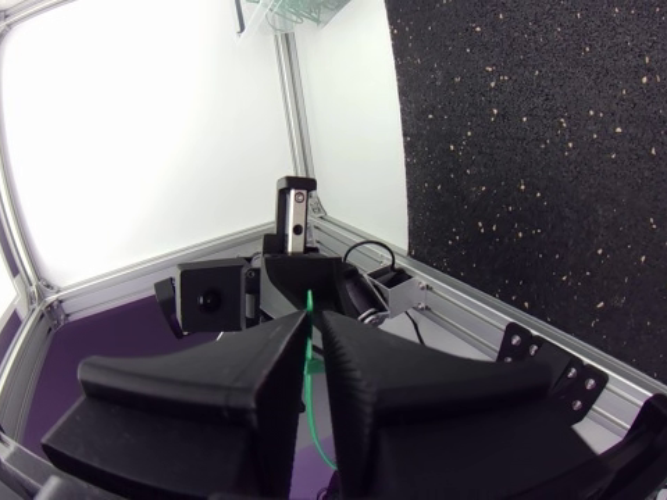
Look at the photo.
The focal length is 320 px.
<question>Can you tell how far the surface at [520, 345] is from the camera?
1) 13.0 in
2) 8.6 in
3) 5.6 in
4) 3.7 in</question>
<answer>1)</answer>
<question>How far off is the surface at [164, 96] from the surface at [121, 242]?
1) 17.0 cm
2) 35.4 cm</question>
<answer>2)</answer>
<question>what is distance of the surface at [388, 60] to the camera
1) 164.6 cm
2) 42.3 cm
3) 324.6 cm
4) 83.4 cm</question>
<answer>2)</answer>
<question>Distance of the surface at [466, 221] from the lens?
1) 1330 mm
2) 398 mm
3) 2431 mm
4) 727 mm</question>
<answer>2)</answer>
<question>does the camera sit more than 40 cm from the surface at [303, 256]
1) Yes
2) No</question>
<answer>2)</answer>
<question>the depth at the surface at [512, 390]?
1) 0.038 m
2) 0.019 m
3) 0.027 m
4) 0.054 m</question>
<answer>1)</answer>
